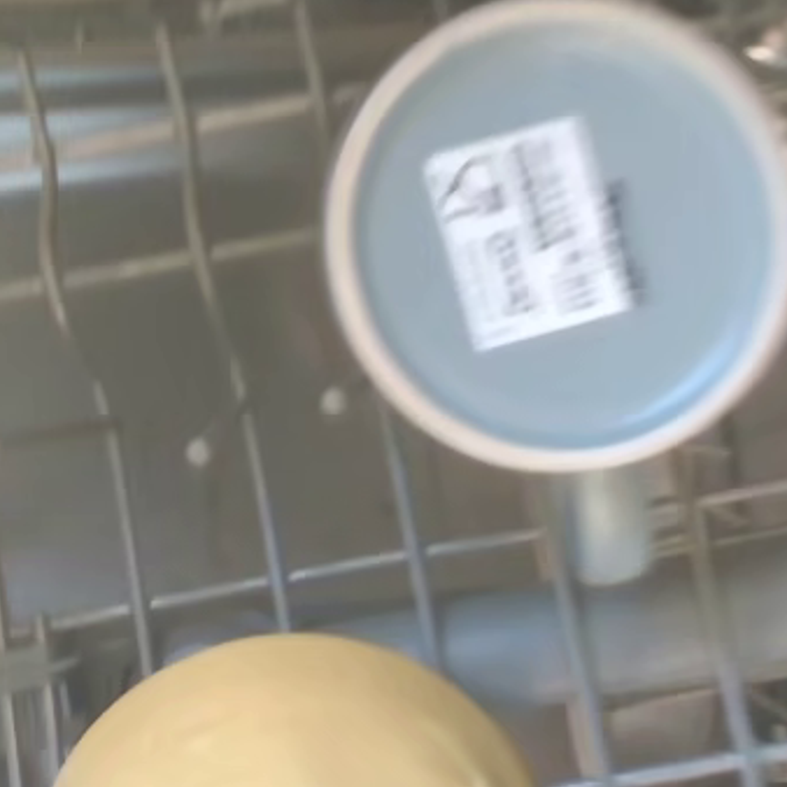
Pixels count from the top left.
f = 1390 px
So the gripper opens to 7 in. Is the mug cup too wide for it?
No.

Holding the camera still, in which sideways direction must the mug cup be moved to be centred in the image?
left

